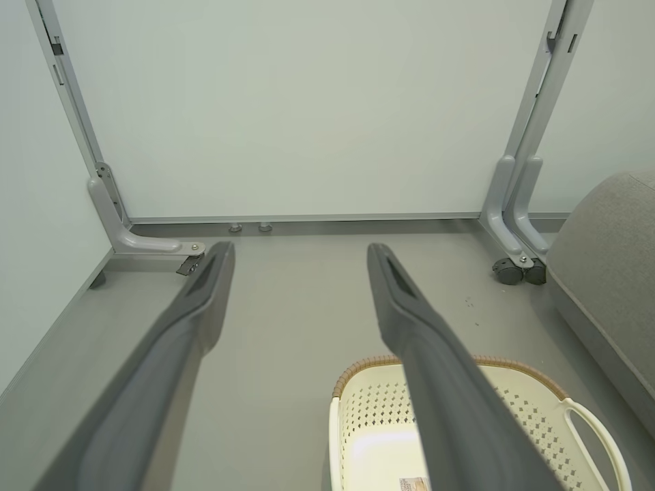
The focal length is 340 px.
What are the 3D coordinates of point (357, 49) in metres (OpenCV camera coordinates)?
(0.060, -0.391, 0.655)

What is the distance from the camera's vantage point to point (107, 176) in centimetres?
74.3

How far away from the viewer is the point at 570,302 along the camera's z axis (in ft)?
2.102

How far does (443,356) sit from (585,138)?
988 mm

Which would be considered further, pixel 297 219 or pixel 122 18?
pixel 297 219

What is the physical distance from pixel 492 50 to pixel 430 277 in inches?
19.62

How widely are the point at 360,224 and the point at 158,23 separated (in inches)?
27.14

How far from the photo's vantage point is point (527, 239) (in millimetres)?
855

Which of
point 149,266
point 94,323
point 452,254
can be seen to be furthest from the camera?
point 452,254

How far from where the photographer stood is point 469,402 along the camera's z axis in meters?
0.064

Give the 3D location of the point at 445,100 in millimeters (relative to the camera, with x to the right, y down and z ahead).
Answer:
(256, -315, 737)

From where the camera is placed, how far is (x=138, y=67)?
0.622m

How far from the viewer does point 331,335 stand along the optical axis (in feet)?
2.226

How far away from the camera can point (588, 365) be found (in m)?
0.655

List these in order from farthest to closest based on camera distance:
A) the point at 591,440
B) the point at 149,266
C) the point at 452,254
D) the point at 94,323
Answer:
the point at 452,254 → the point at 149,266 → the point at 94,323 → the point at 591,440

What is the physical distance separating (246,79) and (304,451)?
0.689 metres

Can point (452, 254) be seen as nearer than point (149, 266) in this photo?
No

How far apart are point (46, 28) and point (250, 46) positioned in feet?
1.286

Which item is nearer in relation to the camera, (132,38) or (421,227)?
(132,38)

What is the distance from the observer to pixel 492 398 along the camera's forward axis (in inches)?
2.57

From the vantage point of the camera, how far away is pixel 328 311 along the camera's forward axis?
2.385ft

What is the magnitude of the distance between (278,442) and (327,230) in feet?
1.875

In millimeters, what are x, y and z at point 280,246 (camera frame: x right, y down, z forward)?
(-127, 2, 896)
